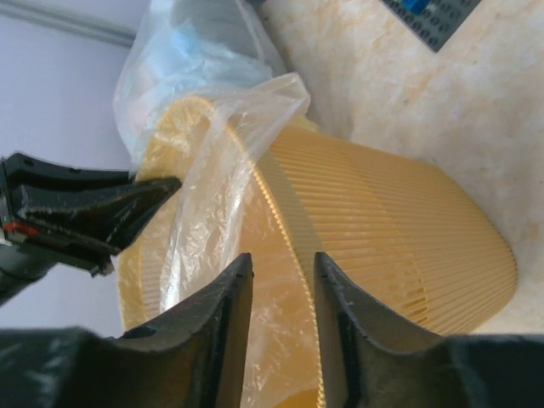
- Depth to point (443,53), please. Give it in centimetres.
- Approximately 41.0 cm.
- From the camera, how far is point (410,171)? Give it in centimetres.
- Approximately 33.4 cm.
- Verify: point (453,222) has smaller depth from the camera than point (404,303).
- No.
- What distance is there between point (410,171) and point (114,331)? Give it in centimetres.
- Approximately 72.5 cm.
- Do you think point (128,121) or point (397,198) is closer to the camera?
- Point (397,198).
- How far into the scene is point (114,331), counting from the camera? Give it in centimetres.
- Approximately 80.0 cm.
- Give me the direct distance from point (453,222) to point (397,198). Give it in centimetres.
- Approximately 7.5 cm.
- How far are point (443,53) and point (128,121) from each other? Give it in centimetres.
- Approximately 51.0 cm.
